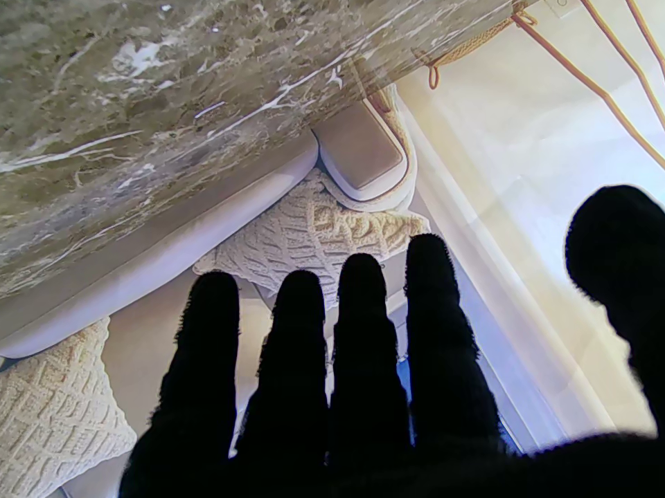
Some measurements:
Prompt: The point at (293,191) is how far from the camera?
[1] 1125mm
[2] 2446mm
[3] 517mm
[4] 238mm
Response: [3] 517mm

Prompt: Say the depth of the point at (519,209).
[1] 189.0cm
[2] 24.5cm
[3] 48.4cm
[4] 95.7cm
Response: [3] 48.4cm

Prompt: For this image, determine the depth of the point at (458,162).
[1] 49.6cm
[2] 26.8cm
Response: [1] 49.6cm

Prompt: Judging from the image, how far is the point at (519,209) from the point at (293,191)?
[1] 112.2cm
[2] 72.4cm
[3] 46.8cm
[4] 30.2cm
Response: [4] 30.2cm

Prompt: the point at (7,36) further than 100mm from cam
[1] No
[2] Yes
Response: [2] Yes

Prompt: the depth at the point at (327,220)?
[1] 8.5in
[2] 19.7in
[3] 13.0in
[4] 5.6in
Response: [2] 19.7in

